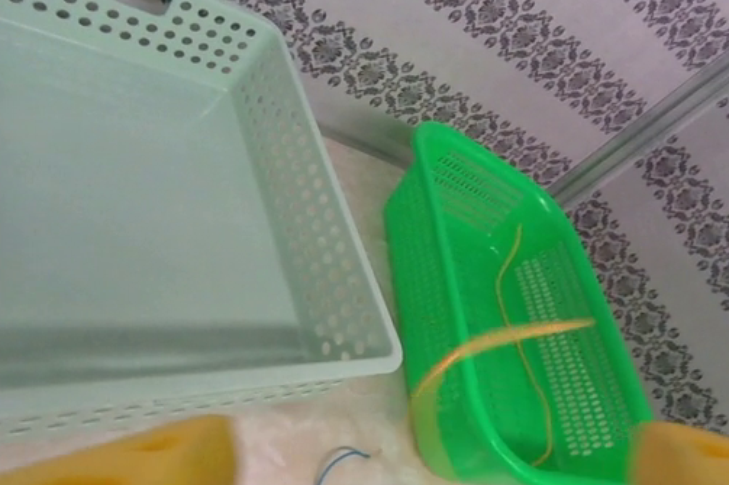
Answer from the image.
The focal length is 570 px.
<question>If I wanted my jaws lined up with the white perforated plastic basket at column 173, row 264, how far would I slide sideways? Measure in centimeters. Tell me briefly.</question>
<answer>Should be 18.1cm to the left.</answer>
<question>Ignoring left-right and up-down, how far ahead of the fingers along the approach axis is the white perforated plastic basket? Measure in centimeters. Tell me briefly.</question>
<answer>The white perforated plastic basket: 27.2cm.</answer>
